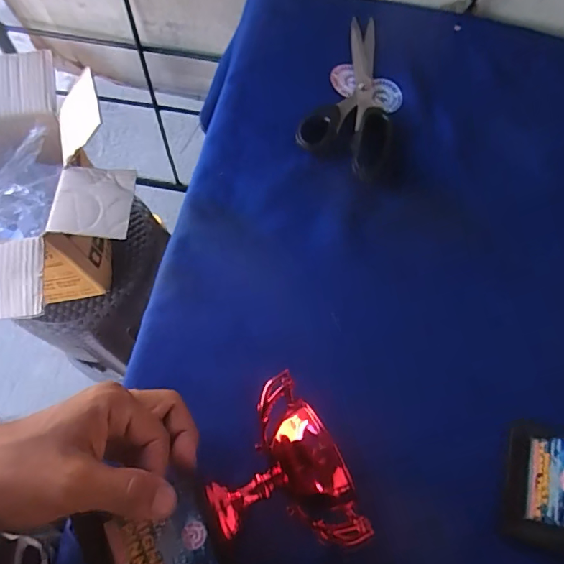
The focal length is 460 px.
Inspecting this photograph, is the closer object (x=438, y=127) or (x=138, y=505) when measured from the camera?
(x=138, y=505)

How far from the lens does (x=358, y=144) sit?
0.449m

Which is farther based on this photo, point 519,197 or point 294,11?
point 294,11

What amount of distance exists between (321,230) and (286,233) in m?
0.033

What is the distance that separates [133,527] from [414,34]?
54.2cm

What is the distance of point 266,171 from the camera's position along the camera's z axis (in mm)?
441

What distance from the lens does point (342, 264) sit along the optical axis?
0.412m

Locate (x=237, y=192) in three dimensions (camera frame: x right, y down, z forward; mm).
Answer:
(-42, -85, 432)

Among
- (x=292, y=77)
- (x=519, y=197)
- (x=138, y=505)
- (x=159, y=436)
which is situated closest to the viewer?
(x=138, y=505)

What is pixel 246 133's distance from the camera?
450 millimetres

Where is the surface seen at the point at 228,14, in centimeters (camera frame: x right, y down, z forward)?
(-7.0, -35.0, 59.7)

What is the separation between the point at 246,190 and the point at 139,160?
122.8 centimetres

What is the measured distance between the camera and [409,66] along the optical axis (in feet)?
1.633

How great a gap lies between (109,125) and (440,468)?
1.543 metres

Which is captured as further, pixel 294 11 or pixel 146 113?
pixel 146 113

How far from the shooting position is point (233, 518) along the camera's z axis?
290 mm

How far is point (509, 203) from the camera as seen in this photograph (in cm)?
42.5

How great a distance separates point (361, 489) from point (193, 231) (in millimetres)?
261

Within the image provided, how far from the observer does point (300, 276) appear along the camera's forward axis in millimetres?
410

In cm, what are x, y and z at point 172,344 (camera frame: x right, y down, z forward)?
(-9.2, 5.2, 38.1)

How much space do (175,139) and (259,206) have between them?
120.4 cm

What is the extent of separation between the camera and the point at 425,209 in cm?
42.3

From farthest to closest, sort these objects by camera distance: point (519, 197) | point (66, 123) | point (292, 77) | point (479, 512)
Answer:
1. point (66, 123)
2. point (292, 77)
3. point (519, 197)
4. point (479, 512)
